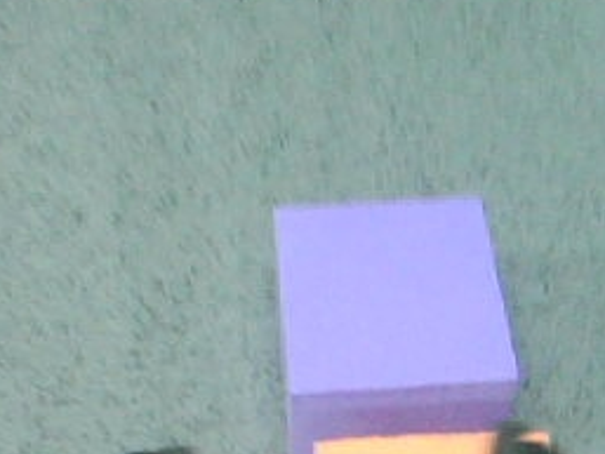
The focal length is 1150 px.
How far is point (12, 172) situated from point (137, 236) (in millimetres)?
55

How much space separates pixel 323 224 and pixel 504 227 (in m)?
0.099

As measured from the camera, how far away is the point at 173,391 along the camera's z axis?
1.196 ft

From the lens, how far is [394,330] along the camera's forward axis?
12.06 inches

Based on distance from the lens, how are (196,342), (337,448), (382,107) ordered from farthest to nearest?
(382,107) → (196,342) → (337,448)

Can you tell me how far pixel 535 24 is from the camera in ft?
1.525

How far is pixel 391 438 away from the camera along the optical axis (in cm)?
28.7

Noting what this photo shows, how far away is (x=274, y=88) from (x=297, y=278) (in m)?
0.145

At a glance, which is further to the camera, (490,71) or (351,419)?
(490,71)

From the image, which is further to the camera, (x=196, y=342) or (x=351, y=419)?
(x=196, y=342)

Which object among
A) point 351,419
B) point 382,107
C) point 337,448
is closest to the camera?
point 337,448

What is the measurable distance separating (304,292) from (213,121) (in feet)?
0.451

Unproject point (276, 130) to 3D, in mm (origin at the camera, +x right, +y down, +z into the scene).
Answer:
(-10, -36, 431)

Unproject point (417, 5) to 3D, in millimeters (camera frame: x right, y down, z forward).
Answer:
(47, -90, 472)

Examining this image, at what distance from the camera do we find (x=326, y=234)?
1.070ft

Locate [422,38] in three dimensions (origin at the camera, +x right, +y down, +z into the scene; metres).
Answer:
(0.048, -0.075, 0.460)

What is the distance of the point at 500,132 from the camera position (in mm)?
429

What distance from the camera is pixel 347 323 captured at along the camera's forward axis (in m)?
0.308

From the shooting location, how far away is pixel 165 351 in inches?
14.70

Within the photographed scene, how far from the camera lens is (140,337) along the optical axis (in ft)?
1.236

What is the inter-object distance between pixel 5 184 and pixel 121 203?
4.3 cm
